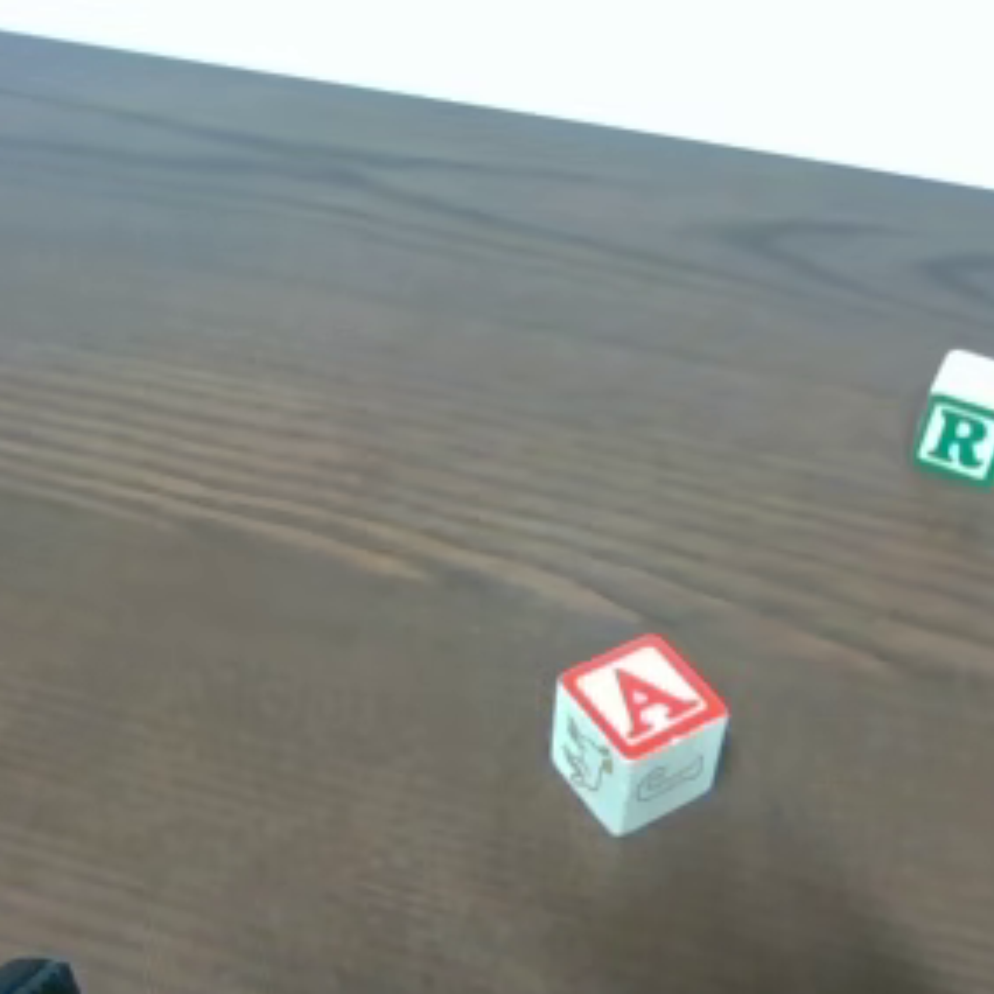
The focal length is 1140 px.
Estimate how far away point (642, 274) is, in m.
0.473
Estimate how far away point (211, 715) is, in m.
0.288
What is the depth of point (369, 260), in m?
0.463
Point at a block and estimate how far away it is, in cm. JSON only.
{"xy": [642, 719], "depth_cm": 26.0}
